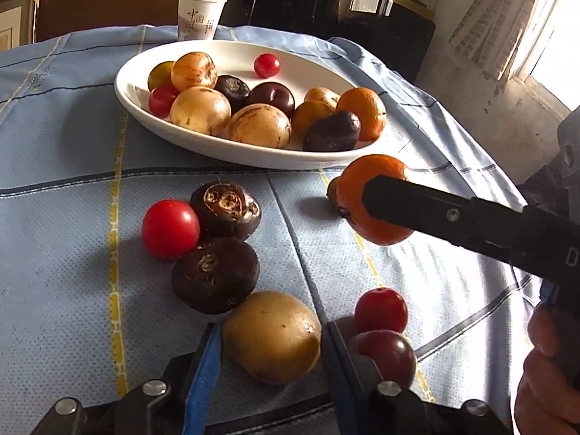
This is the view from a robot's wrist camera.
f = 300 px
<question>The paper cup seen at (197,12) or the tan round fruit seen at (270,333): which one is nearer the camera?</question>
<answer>The tan round fruit.</answer>
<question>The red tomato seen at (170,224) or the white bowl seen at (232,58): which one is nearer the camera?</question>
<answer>The red tomato.</answer>
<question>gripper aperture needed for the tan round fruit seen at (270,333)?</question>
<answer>4 cm.</answer>
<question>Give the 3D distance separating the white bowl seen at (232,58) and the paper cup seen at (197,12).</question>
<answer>11 cm.</answer>
